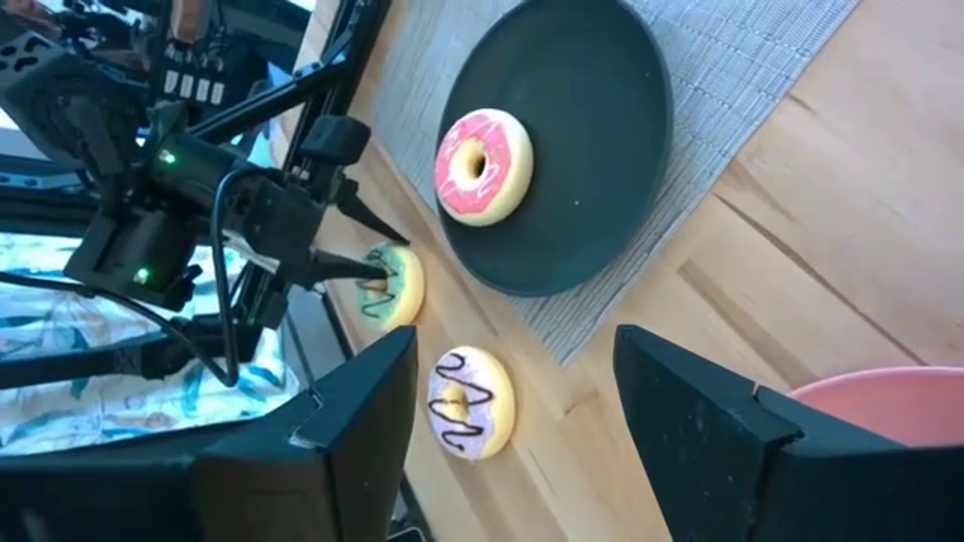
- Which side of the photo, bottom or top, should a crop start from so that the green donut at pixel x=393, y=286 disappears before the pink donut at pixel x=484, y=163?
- bottom
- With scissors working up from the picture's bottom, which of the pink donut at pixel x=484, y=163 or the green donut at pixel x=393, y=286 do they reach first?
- the green donut
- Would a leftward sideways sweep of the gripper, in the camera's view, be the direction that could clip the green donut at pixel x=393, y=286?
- yes
